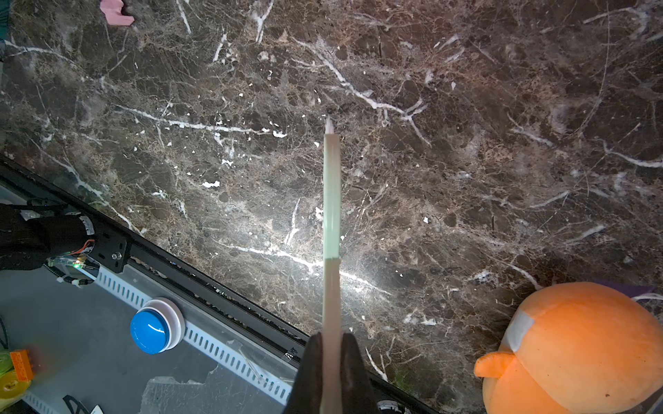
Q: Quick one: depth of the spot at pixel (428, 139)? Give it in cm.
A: 29.7 cm.
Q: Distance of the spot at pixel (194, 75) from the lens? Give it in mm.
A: 353 mm.
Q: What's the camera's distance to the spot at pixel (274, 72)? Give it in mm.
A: 328 mm.
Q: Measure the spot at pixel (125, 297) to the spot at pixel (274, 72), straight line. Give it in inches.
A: 18.1 in.
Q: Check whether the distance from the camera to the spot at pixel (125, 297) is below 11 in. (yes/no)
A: No.
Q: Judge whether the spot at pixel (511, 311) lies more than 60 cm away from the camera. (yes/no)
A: No.
